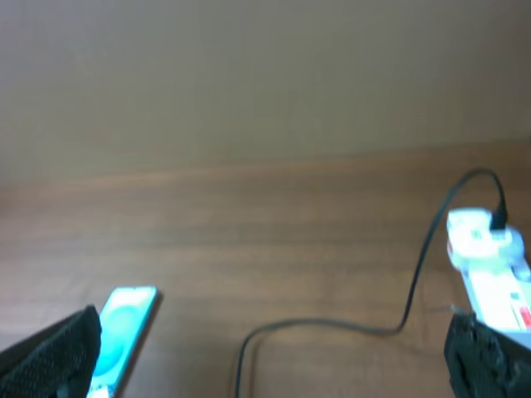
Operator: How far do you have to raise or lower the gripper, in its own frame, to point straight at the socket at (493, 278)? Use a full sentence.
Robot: The up/down offset of the socket at (493, 278) from the tool axis, in gripper coordinates, is 16.0 centimetres down.
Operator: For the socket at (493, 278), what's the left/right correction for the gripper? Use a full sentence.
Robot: Measured left/right from the fingertips, the socket at (493, 278) sits 22.9 centimetres right.
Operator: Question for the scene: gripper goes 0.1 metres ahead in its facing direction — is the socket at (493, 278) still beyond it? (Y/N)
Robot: Y
